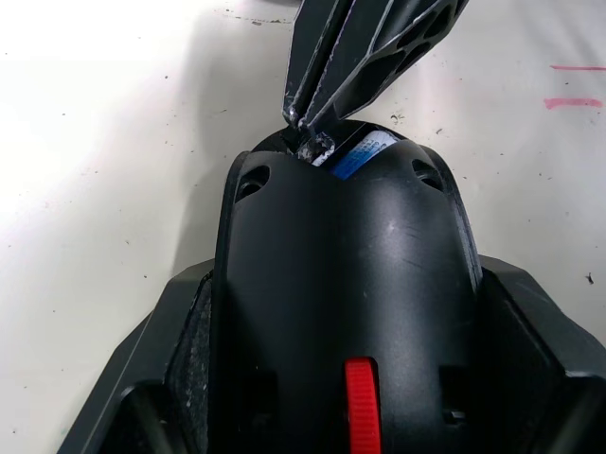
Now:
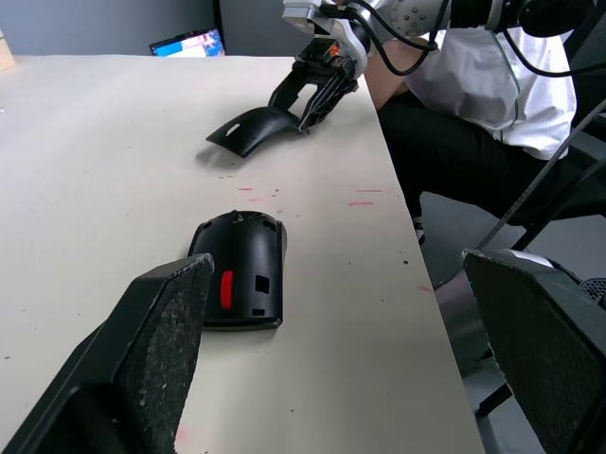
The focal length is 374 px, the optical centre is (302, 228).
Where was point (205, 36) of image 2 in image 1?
out of view
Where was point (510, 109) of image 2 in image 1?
out of view
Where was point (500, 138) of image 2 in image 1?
out of view
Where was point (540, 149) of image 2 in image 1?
out of view
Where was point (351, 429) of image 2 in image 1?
out of view
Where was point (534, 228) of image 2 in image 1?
out of view
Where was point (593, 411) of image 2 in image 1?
on the gripper
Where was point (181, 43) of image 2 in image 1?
out of view
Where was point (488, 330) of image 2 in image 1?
on the gripper
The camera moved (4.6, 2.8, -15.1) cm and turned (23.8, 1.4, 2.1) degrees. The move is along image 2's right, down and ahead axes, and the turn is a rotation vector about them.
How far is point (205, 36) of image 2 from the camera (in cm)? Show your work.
Same point in image 1: out of view, so can't triangulate
Depth ≈ 106.4 cm
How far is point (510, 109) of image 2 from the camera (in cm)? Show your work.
Same point in image 1: out of view, so can't triangulate
Depth ≈ 81.7 cm
